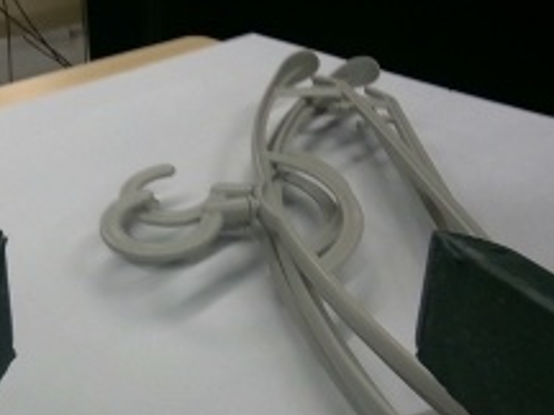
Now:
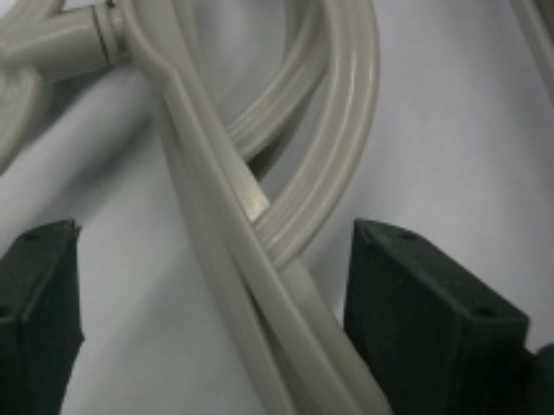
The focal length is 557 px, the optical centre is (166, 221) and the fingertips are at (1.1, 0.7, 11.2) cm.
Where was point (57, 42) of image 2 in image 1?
[232, 205]
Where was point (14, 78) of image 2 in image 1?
[212, 214]
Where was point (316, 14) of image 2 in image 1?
[338, 214]
